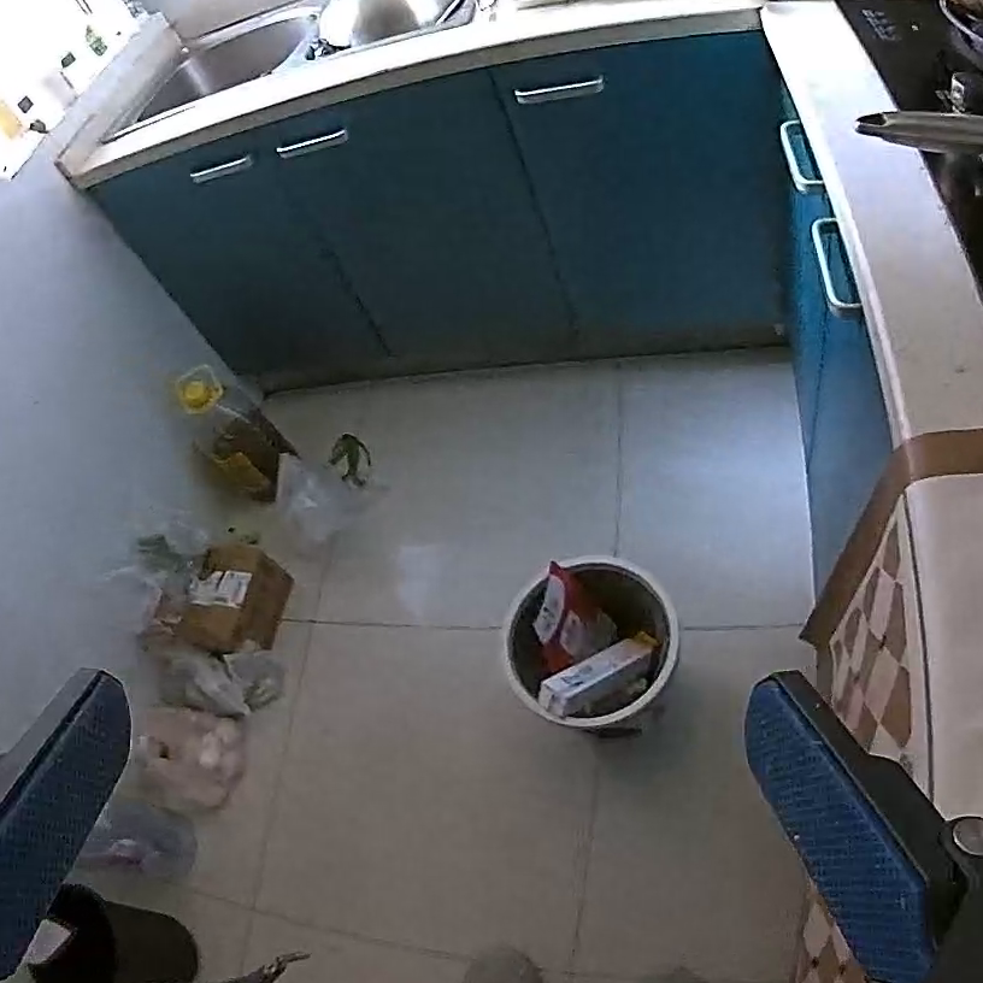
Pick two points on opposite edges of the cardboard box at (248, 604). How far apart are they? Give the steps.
Real size ≈ 17.4 cm
Opposite edges: (195, 585), (281, 616)
Size in the image = sqrt((281 - 195)^2 + (616 - 585)^2) = 91 px
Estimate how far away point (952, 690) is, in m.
0.36
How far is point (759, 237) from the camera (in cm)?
117.7
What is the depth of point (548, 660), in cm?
105.1
